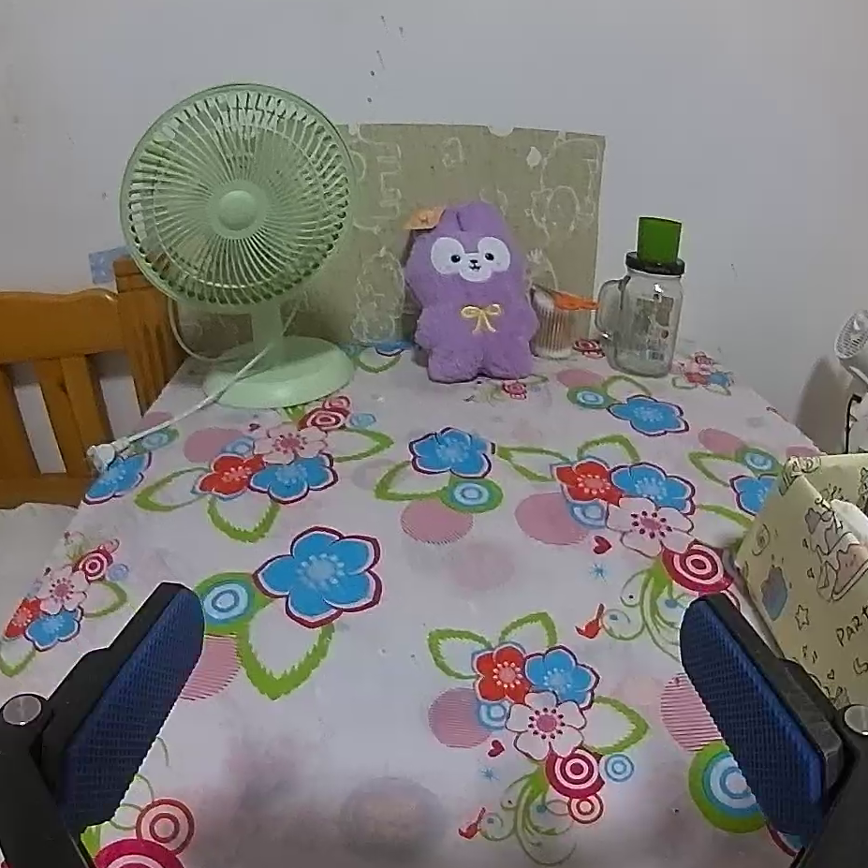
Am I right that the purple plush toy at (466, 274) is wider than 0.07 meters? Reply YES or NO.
YES

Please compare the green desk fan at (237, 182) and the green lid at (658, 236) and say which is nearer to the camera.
the green desk fan

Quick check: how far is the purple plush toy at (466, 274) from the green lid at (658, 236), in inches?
8.9 inches

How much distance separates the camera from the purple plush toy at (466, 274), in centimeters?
62.6 centimeters

